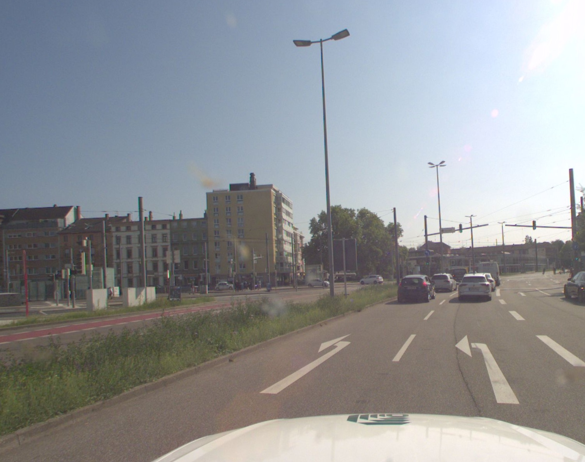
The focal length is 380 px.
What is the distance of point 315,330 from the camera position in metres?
10.5

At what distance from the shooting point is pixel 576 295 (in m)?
15.9

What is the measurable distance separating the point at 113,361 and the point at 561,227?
122 feet

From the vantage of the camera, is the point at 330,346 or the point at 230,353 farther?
the point at 330,346

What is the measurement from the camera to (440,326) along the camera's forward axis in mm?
10037

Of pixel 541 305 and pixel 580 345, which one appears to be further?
pixel 541 305

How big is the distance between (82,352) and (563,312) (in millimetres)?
13739

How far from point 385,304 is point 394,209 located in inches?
608

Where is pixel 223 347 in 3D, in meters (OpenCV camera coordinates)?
(-1.30, 2.30, 7.79)

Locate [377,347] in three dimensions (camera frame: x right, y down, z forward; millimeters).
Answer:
(1808, 2409, 7553)

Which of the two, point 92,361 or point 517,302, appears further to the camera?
point 517,302

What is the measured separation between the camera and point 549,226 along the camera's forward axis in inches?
1234

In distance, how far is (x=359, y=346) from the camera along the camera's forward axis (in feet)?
25.3

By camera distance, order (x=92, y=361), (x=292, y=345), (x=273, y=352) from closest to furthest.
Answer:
1. (x=92, y=361)
2. (x=273, y=352)
3. (x=292, y=345)

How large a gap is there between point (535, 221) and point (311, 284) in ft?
132

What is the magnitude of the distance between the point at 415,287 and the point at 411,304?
4.44 ft

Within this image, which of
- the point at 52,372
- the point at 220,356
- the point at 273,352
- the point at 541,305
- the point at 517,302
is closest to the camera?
the point at 52,372

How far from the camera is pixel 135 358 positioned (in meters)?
5.95

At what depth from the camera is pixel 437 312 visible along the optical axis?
42.4ft

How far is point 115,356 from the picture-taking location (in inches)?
217

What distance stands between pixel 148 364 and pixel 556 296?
68.9 ft

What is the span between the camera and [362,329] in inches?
399

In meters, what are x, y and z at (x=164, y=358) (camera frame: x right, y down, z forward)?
(-1.91, 1.98, 6.25)
